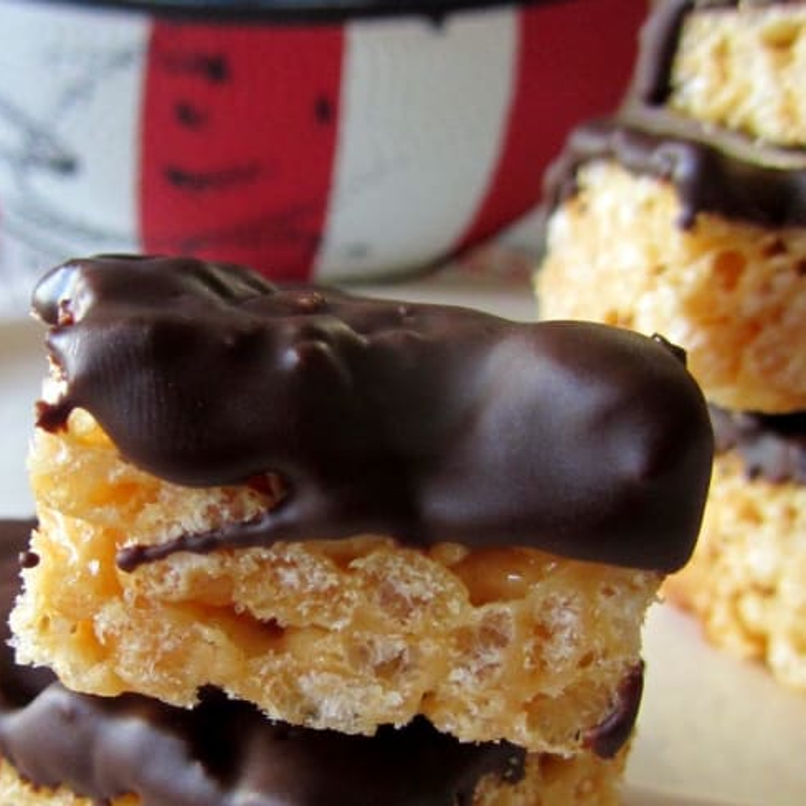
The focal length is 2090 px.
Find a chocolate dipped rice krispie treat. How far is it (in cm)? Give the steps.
Location: (354, 506)
Opposite edges: (32, 461), (691, 550)
Size in pixels = sqrt((691 - 32)**2 + (550 - 461)**2) = 665 px
True size ~ 4.8 cm
Depth = focal length * true size / size in pixels = 2090 * 4.8 / 665 = 15.1 cm
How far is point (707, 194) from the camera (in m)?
0.179
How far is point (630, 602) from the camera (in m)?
0.153
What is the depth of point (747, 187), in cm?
17.9
